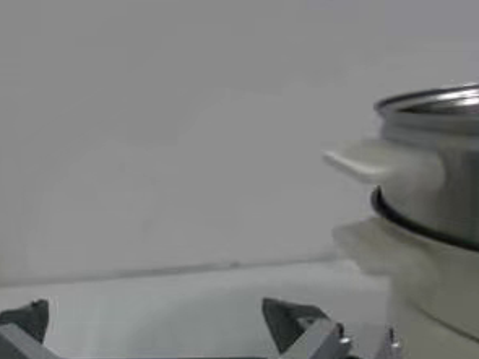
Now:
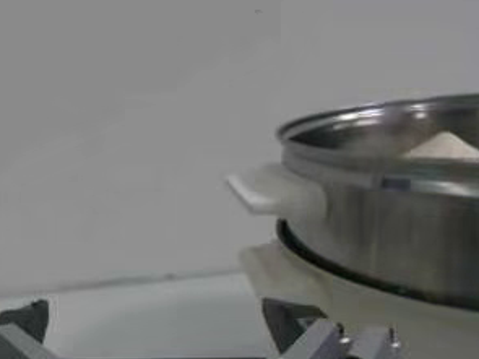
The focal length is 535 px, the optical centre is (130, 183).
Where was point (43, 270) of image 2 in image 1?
[106, 256]
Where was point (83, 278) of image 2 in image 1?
[146, 266]
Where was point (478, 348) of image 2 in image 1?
out of view
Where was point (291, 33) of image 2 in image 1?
[365, 19]
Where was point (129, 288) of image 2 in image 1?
[193, 276]
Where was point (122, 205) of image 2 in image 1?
[188, 192]
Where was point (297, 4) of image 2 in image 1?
out of view
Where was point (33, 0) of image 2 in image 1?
out of view
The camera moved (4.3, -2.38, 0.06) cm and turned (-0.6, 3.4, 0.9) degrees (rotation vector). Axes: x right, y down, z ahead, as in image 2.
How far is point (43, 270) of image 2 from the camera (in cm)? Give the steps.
Same point in image 1: (106, 256)
Lens distortion: small
Without the rotation = (106, 256) rotated by (0.6, -3.4, -0.9) degrees = (75, 251)
Parallax in x = 75 - 43 = 32 px
Pixels from centre = 75 - 130 = -55 px
Depth = (focal length × move right - pixels from centre × move ahead) / parallax = (535 × 4.3 - (-55) × 0.06) / 32 = (2300.5 - (-3.3)) / 32 = 2303.8 / 32 = 72.0 cm
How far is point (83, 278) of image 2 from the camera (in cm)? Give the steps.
Same point in image 1: (146, 266)
Lens distortion: small
Without the rotation = (146, 266) rotated by (0.6, -3.4, -0.9) degrees = (115, 260)
Parallax in x = 115 - 83 = 32 px
Pixels from centre = 115 - 130 = -15 px
Depth = (focal length × move right - pixels from centre × move ahead) / parallax = (535 × 4.3 - (-15) × 0.06) / 32 = (2300.5 - (-0.9)) / 32 = 2301.4 / 32 = 71.9 cm
